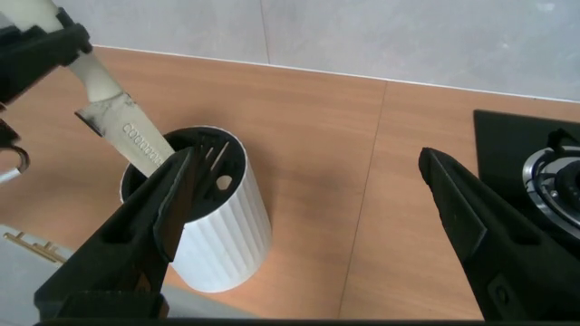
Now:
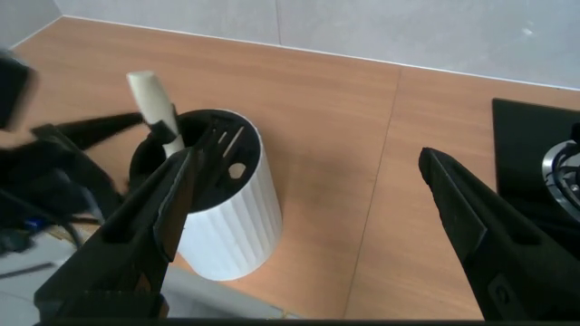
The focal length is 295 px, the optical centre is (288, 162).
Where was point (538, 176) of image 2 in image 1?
[519, 182]
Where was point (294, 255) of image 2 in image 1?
[285, 269]
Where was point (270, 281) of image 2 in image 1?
[261, 295]
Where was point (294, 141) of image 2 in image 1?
[284, 156]
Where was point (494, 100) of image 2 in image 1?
[475, 112]
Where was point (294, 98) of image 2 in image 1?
[283, 114]
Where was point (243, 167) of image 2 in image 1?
[229, 178]
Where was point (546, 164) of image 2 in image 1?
[526, 171]
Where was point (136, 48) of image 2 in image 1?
[129, 70]
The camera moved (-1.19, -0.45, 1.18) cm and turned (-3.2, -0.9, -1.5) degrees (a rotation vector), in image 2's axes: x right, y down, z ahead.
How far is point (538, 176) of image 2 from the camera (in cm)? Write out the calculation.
Match in image 1: (519, 182)
Lens distortion: small
Corrected for the turn = (519, 182) rotated by (3.2, 0.9, 1.5) degrees = (526, 172)
Disparity in x = 526 - 538 = -12 px
Pixels from centre = 526 - 288 = 238 px
Depth = (focal length * move right - pixels from centre * move ahead) / disparity = (295 * (-1.19) - 238 * 1.18) / (-12) = (-351.05 - 280.84) / (-12) = -631.89 / (-12) = 52.7 cm
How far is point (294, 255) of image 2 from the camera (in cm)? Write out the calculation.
Match in image 1: (285, 269)
Lens distortion: small
Corrected for the turn = (285, 269) rotated by (3.2, 0.9, 1.5) degrees = (287, 251)
Disparity in x = 287 - 294 = -7 px, too small to triangulate
Depth: about 46.4 cm
